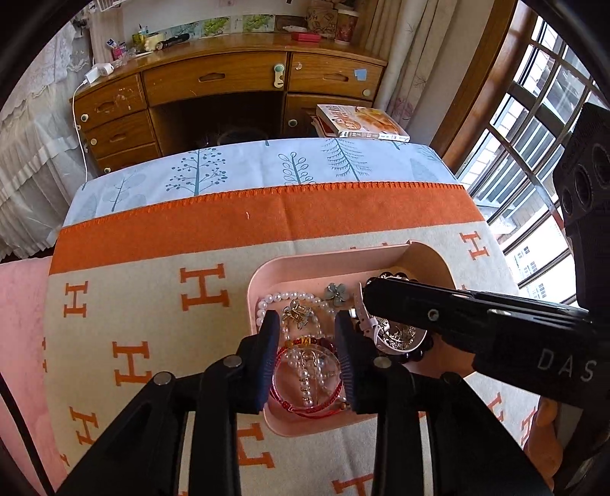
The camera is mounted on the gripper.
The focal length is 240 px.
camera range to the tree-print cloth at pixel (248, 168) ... 0.287 meters
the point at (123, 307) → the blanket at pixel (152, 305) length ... 0.037 meters
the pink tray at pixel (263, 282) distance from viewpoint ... 0.188 meters
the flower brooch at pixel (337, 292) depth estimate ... 0.205 meters
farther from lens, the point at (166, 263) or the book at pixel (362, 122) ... the book at pixel (362, 122)
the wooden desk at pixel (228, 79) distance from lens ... 0.577 meters
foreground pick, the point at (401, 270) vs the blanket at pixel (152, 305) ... the blanket at pixel (152, 305)
